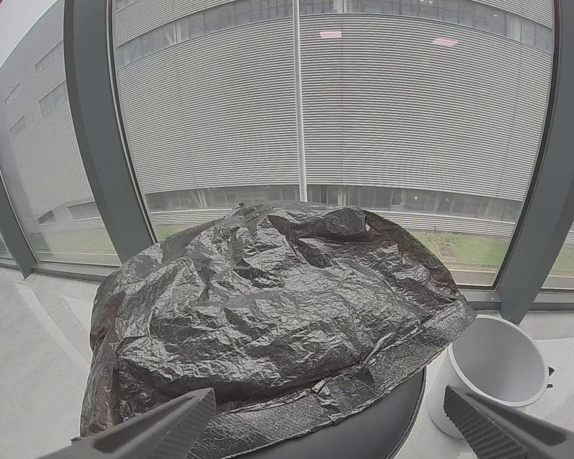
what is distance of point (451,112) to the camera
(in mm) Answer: Roughly 541 millimeters from the viewpoint.
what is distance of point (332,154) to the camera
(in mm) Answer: Roughly 678 millimeters from the viewpoint.
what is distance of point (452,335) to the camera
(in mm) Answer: Roughly 170 millimeters from the viewpoint.
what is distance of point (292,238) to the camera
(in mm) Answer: Roughly 266 millimeters from the viewpoint.
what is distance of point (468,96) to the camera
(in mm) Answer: Roughly 509 millimeters from the viewpoint.
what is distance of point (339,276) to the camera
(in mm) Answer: Roughly 222 millimeters from the viewpoint.
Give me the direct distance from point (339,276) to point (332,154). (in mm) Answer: Somewhere around 529 millimeters.
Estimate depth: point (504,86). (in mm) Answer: The camera is 463 millimeters from point (504,86).
